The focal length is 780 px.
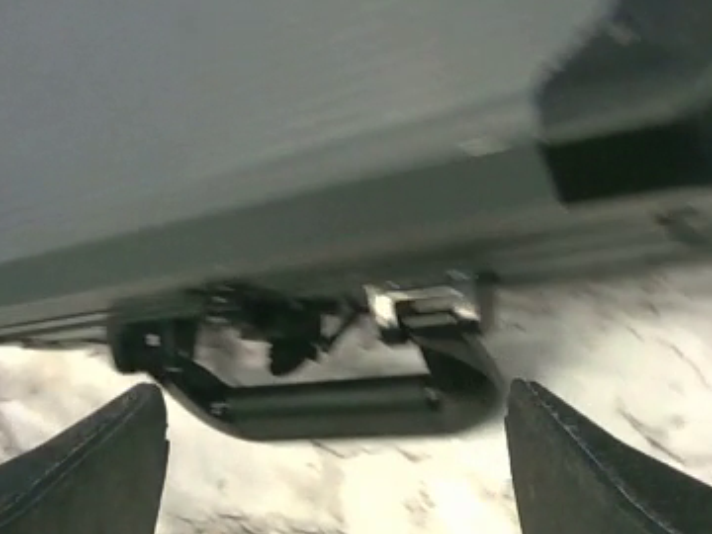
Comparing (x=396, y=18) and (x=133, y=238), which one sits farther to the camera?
(x=133, y=238)

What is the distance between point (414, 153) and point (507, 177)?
0.021 metres

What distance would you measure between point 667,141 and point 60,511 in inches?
4.67

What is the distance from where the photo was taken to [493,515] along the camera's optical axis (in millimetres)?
267

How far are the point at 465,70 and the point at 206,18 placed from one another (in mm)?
89

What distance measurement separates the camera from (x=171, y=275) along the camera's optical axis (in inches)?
8.64

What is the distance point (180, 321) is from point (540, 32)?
17.5 centimetres

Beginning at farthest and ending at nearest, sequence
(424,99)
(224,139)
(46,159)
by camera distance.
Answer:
1. (46,159)
2. (224,139)
3. (424,99)

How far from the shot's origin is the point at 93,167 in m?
0.236

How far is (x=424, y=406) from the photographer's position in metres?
0.259

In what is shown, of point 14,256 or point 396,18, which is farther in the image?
point 14,256

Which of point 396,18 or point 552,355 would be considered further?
point 552,355

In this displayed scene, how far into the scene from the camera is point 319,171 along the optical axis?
18.4 centimetres

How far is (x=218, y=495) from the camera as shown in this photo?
13.24 inches

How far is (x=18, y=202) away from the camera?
254 mm

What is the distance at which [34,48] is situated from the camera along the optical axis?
10.43 inches

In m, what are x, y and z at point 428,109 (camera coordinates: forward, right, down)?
(0.169, 0.016, -0.034)

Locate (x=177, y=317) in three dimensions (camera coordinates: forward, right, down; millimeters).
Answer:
(278, -64, 18)

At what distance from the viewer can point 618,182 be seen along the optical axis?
0.152 m

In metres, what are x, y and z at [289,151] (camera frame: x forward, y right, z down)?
(0.191, -0.016, -0.028)

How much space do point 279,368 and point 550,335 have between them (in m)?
0.094

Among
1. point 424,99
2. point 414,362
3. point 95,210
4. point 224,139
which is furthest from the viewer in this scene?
point 414,362

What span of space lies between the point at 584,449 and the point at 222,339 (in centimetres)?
25.6
